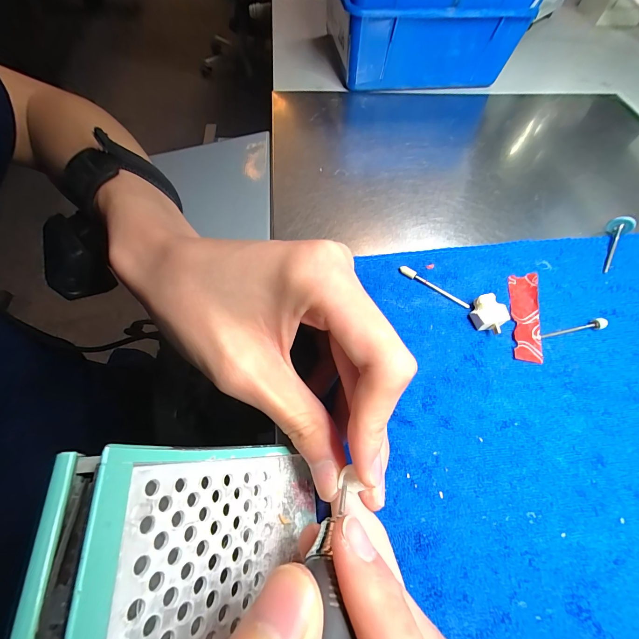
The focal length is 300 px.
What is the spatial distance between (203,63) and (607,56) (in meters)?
1.99

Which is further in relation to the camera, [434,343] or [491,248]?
[491,248]

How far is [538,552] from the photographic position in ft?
0.44

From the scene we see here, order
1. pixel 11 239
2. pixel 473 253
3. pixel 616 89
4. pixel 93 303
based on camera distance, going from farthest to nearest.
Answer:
pixel 93 303 > pixel 11 239 > pixel 616 89 > pixel 473 253

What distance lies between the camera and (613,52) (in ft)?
1.26

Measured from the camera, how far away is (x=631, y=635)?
0.399ft

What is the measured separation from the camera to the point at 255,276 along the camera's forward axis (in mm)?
116

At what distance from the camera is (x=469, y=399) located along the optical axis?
0.532 feet

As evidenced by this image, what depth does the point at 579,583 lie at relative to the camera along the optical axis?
0.13 meters

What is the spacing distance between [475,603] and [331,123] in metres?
0.33

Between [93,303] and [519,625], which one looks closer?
[519,625]

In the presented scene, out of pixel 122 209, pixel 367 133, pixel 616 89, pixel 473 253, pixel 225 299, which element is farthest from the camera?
pixel 616 89

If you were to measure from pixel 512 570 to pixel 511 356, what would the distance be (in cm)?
10.1

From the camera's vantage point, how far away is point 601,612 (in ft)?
0.41

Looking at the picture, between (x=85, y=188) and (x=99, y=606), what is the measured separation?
0.666 ft

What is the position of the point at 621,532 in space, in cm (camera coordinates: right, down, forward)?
(13.7, 9.6, 13.7)

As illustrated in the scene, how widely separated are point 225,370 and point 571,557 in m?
0.17

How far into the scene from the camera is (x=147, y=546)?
0.302 ft

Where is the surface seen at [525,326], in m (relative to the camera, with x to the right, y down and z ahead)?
(0.123, 0.004, 0.180)

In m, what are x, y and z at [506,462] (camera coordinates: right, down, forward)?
(0.092, 0.070, 0.149)

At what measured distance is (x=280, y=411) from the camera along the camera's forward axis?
0.397 feet

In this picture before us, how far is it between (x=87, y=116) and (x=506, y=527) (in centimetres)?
39.2

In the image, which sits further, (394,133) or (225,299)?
(394,133)
